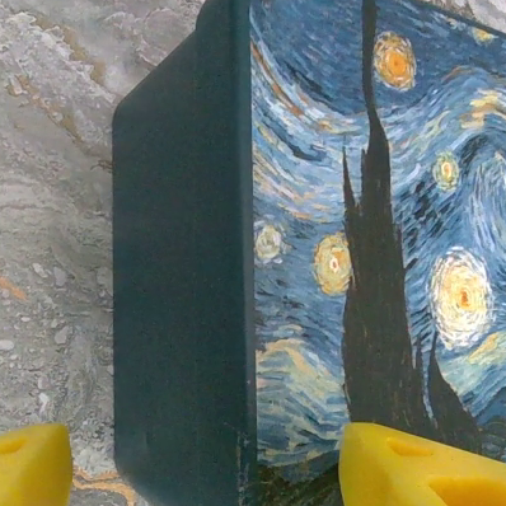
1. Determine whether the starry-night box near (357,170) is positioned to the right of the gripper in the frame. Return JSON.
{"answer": true}
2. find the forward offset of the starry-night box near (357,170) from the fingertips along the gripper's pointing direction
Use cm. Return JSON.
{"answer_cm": 2.6}
